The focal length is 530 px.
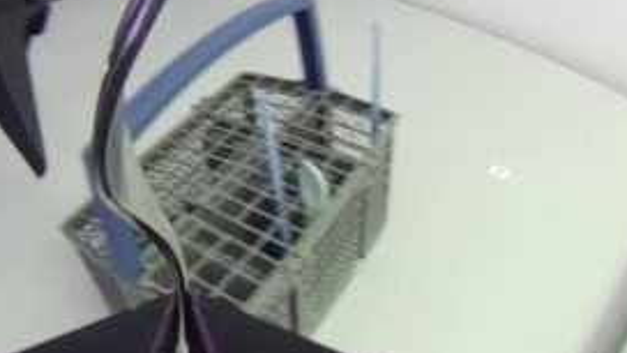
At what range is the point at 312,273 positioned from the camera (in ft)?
1.099

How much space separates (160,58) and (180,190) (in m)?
0.444

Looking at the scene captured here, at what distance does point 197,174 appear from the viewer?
1.183ft

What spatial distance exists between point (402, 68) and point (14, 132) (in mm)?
545

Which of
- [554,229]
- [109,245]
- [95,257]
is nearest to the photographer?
[109,245]

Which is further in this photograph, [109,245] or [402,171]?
[402,171]

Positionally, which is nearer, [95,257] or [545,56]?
[95,257]

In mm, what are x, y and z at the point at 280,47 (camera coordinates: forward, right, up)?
(730, -44, 183)

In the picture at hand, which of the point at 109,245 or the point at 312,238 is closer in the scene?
the point at 109,245

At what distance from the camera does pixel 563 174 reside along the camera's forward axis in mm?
513

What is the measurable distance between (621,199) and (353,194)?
32.8 cm

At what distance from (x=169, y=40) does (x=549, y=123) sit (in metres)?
0.561

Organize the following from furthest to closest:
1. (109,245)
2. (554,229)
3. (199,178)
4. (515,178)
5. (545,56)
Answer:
1. (545,56)
2. (515,178)
3. (554,229)
4. (199,178)
5. (109,245)

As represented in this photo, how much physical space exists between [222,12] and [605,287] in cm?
69.7

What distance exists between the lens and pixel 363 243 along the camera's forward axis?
42.1cm

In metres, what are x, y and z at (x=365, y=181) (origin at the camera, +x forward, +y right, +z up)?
(0.365, 0.036, -0.003)

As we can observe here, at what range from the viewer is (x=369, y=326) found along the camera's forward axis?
0.396 m

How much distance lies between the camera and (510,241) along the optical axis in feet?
1.483

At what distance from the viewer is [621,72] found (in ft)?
2.035

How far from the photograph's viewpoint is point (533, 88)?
2.066ft

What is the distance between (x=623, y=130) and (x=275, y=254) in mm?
489

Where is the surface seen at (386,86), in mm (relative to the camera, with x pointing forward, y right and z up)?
(642, 92, 110)

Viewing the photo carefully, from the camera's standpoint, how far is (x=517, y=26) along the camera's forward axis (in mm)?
713
